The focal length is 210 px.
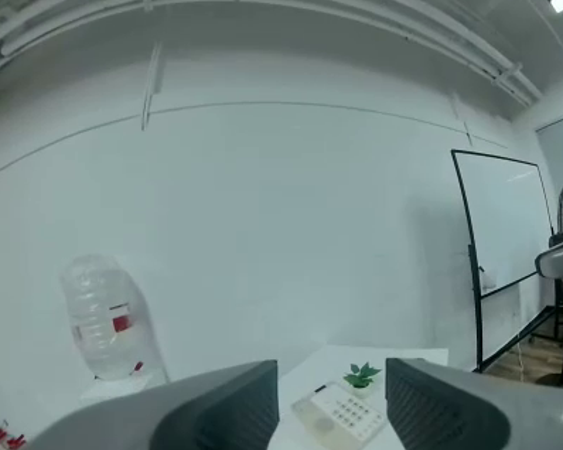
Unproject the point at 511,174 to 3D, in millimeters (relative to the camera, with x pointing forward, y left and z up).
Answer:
(966, -1568, 431)

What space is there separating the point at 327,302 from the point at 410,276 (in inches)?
22.01

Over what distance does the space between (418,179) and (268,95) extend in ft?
3.558

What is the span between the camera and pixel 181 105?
1.123m

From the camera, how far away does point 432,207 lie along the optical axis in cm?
121.5

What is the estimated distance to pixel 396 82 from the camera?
1.428 metres

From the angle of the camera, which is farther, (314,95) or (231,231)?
(314,95)

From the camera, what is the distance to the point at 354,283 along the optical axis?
3.423 ft

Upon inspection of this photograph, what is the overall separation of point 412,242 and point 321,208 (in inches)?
24.23

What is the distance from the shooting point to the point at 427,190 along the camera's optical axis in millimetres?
1237

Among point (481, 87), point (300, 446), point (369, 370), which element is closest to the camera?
point (300, 446)

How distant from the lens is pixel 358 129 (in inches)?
48.96

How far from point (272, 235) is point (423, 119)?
1483 mm

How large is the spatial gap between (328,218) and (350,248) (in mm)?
196

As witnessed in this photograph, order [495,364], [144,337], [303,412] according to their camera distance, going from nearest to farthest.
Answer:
1. [303,412]
2. [144,337]
3. [495,364]

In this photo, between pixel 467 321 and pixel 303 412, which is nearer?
pixel 303 412

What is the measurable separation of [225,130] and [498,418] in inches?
50.49

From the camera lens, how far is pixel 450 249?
46.37 inches

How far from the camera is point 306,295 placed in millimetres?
1006

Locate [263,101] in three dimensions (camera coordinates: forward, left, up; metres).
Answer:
(1.193, 0.122, 0.717)

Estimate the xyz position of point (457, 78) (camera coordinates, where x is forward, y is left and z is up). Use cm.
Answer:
(167.0, -183.0, 174.8)

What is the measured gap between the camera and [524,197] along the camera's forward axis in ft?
3.089

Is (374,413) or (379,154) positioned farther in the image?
(379,154)
